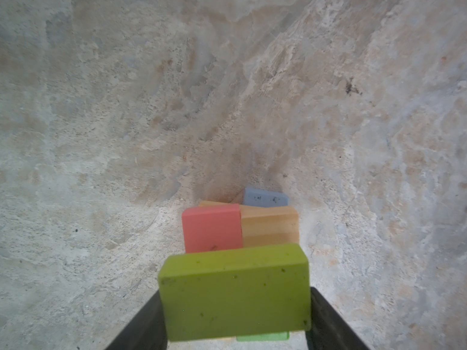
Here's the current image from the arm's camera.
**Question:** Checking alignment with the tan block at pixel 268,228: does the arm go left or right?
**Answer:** Right.

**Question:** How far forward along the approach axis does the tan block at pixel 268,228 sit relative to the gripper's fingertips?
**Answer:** 2.3 centimetres.

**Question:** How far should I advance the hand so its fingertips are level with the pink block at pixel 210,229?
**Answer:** 2.2 centimetres.

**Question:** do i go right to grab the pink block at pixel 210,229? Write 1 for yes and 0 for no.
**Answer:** 0

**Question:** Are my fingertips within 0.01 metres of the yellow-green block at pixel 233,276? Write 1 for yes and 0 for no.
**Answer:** 0

